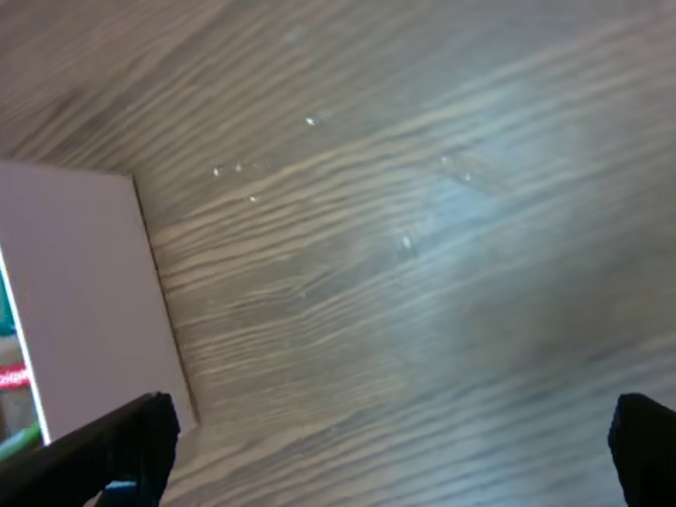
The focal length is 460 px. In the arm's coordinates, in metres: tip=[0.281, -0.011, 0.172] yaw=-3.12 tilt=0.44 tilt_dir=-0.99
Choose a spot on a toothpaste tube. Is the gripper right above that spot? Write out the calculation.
Toothpaste tube: pixel (2, 379)
Spot straight below the gripper: (463, 295)
Error right in the picture ≈ -0.341 m
Error up in the picture ≈ -0.077 m
Picture right, in the arm's axes = (cos(yaw), sin(yaw)) = (cos(-3.12), sin(-3.12)) = (-1.000, -0.022)
Picture up, in the arm's axes = (-sin(yaw), cos(yaw)) = (0.022, -1.000)
Move = error right · picture right + error up · picture up = -0.341 · (-1.000, -0.022) + (-0.077) · (0.022, -1.000) = (0.339, 0.085) m
New position = tip + move = (0.281, -0.011) + (0.339, 0.085) = (0.620, 0.074) m
Distance to move = √(0.339² + 0.085²) = 0.349 m
Lined up (within 0.02 m)? 0.349 ≥ 0.02, so no
